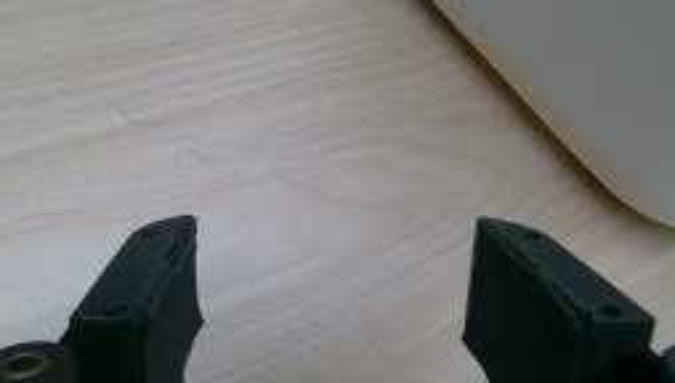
**Say whether the point at 519,107 is located less than 20 inches from the camera that shot this.**
yes

**Say whether the point at 519,27 is located less than 13 inches from the camera that shot this.**
yes

**Say whether the point at 112,283 is located less than 4 inches from the camera that shot this.**
yes

**Say whether the point at 67,25 is located less than 3 inches from the camera that shot this.**
no

**Say whether the point at 487,288 is located less than 7.7 inches from the camera that shot this.**
yes

**Say whether the point at 477,118 is located less than 20 inches from the camera that shot this.**
yes

**How far apart, point to point, are the point at 487,288 and the point at 519,107? (in inches) Number only.**
4.7

**Report the depth value at the point at 1,315. (in inches) Number only.**
5.0

